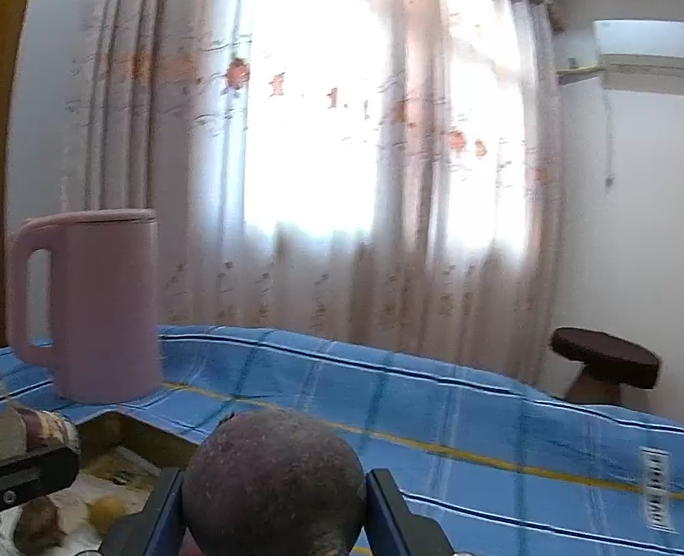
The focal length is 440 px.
[request] What's the difference between how far pixel x=545, y=370 is and how far the box at x=133, y=438 is from the camera in feet?
[reply] 6.5 ft
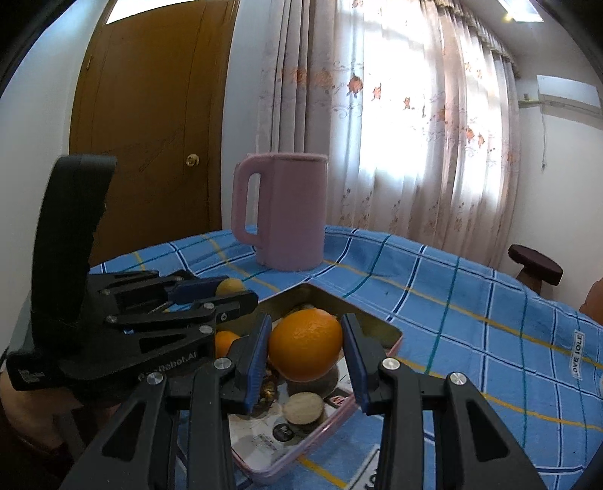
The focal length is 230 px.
[request] What's the difference between how far pixel x=472, y=153 is and how far the yellow-green fruit at x=231, y=287 is from the camera in feet?
[reply] 3.4 ft
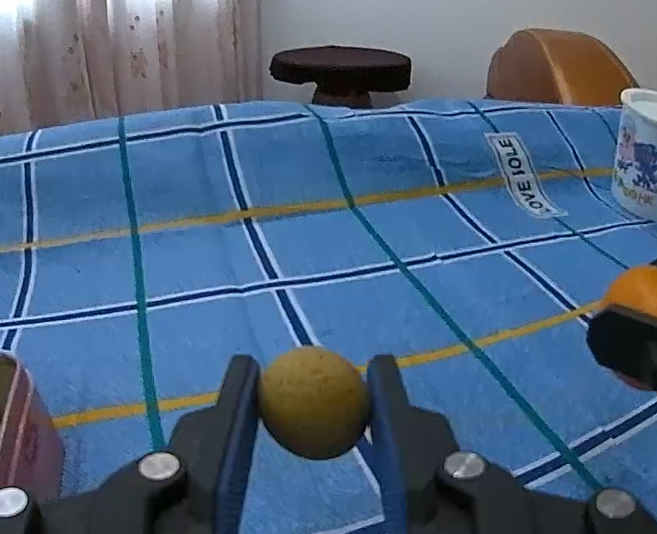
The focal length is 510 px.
[request] What's the difference between how far pixel x=203, y=16 is and how far the yellow-brown fruit at x=315, y=402 is from the camera in feet?
[reply] 5.7 ft
